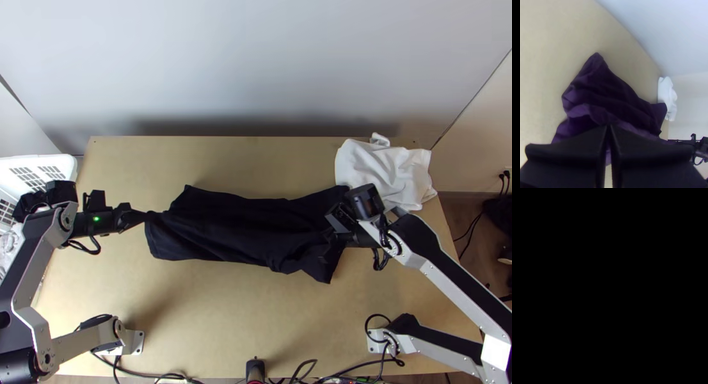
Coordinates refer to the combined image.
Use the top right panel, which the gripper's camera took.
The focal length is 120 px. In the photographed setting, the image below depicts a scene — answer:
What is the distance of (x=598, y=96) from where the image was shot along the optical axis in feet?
0.818

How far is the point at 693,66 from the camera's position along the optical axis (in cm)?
91.9

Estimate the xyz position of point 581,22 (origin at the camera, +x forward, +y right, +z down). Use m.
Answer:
(0.266, -0.082, -0.189)

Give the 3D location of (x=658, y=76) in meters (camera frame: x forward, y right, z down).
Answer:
(0.717, 0.278, -0.111)

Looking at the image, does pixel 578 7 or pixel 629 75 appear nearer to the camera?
pixel 578 7

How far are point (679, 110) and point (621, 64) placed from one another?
185.1cm

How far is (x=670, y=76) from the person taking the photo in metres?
1.192

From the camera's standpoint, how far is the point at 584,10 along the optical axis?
27.6 cm

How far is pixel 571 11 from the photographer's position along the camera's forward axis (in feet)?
0.791

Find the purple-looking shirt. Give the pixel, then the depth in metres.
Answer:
(602, 90), 0.268 metres

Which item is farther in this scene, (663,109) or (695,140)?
(663,109)

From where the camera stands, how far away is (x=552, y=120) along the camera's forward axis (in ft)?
0.631

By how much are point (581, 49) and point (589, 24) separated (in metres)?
0.094

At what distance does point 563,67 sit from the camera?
0.722 ft

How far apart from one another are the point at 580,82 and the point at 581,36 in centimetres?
12.9

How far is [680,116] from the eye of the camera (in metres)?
1.804

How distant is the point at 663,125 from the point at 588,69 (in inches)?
26.93

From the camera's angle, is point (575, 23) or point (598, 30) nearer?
point (575, 23)
